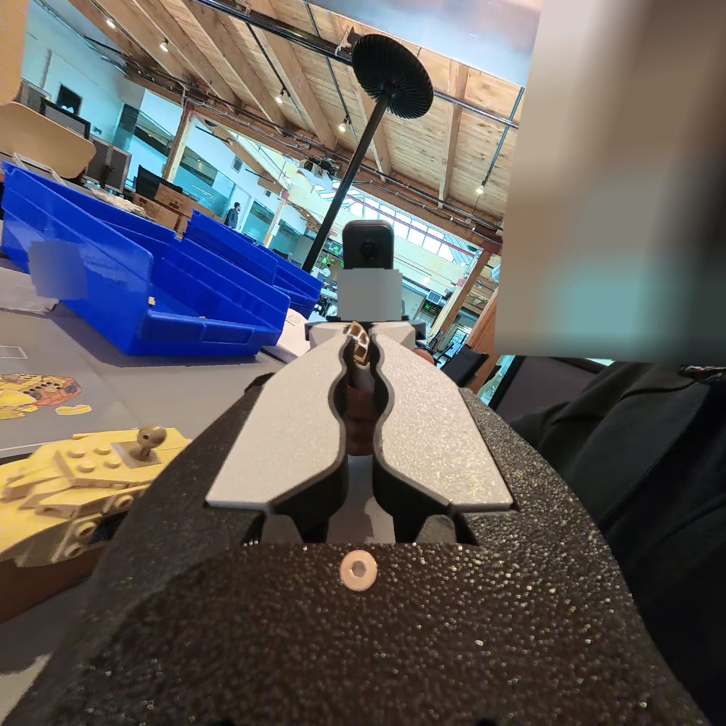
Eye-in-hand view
Of the spot at (104, 24) and the spot at (29, 414), nearest the camera position is the spot at (29, 414).
For the spot at (556, 702) versus the spot at (536, 437), closer to the camera is the spot at (556, 702).
The camera is separated from the spot at (304, 419) by 83 mm.
